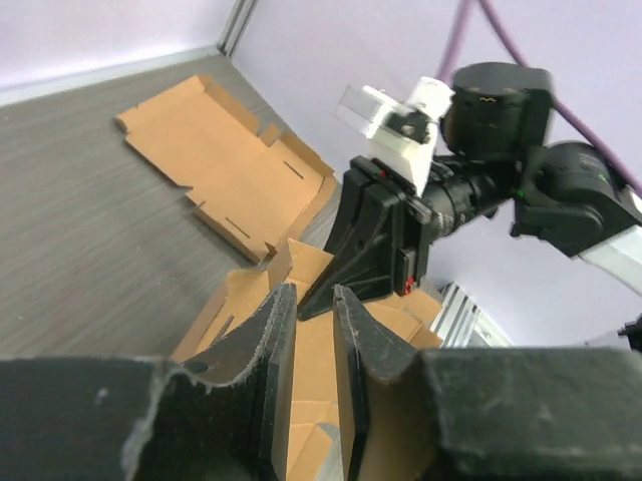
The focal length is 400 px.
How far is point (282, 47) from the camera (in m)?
0.797
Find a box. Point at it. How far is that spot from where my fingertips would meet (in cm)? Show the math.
Where the fingertips would meet: at (313, 290), depth ≈ 14.9 cm
Box: at (259, 187), depth ≈ 70.2 cm
Ahead = object depth - fingertip depth = 70.2 - 14.9 = 55.3 cm
Right of the fingertips ≈ -10.8 cm
Down from the fingertips ≈ -11.6 cm
Total distance = √(ahead² + right² + down²) = √(55.3² + (-10.8)² + (-11.6)²) = 57.5 cm
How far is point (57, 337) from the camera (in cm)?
44.1
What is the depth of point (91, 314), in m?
0.470
